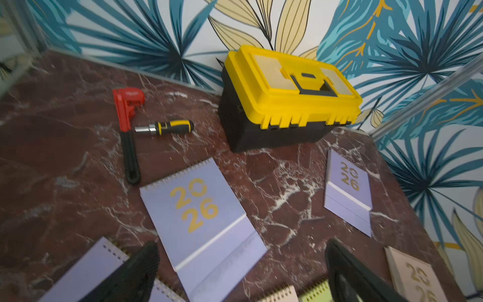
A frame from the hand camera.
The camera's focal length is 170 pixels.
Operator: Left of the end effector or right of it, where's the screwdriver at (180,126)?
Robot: left
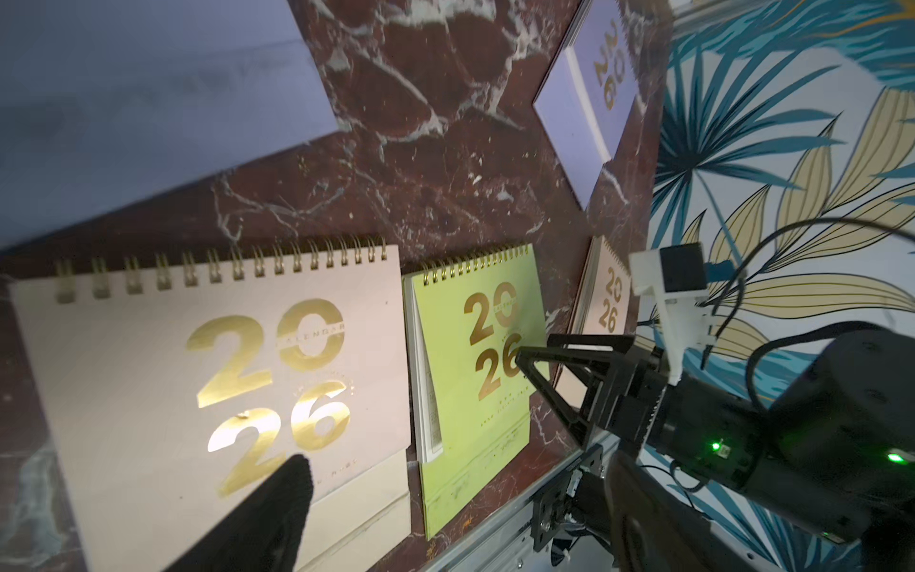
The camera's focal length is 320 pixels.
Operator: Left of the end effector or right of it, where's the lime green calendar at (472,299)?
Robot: right
